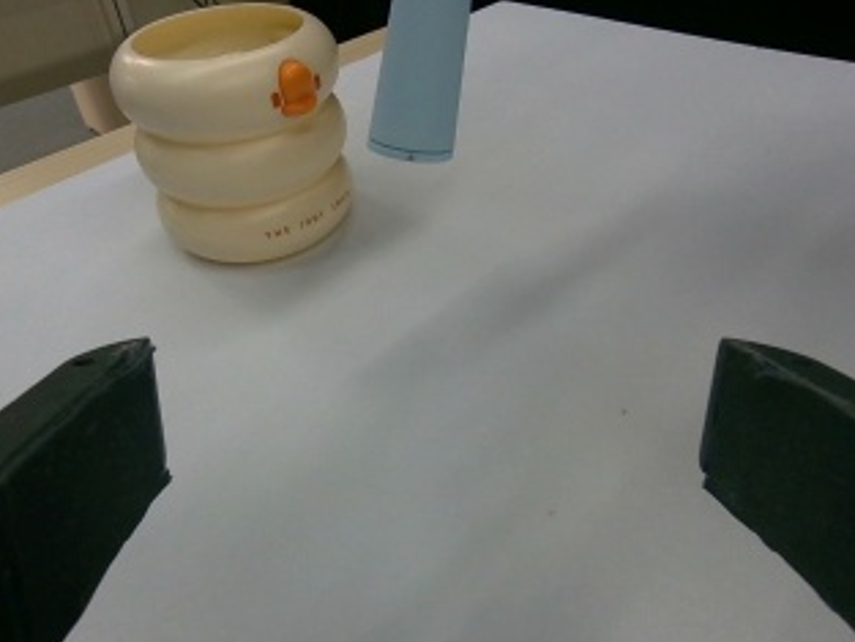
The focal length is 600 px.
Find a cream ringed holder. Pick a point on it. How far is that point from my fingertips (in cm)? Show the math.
Where the fingertips would meet: at (435, 359), depth ~ 11.4 cm
Cream ringed holder: at (233, 127), depth ~ 24.9 cm
Ahead = object depth - fingertip depth = 24.9 - 11.4 = 13.5 cm
Right of the fingertips ~ -7.3 cm
Down from the fingertips ~ -8.9 cm
Total distance = sqrt(ahead**2 + right**2 + down**2) = sqrt(13.5**2 + (-7.3)**2 + (-8.9)**2) = 17.7 cm
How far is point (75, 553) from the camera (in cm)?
6.9
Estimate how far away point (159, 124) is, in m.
0.252
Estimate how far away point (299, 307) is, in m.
0.279
